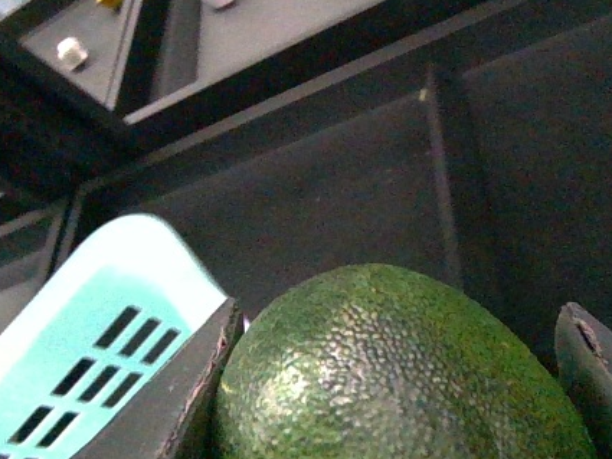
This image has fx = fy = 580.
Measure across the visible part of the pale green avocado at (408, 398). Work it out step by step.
Real size ≈ 4.7 cm
Edge pixels: (216, 398), (566, 398)
Size in pixels = 566 - 216 = 350 px
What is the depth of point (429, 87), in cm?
69.7
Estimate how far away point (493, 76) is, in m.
0.697
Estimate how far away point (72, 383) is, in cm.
29.2
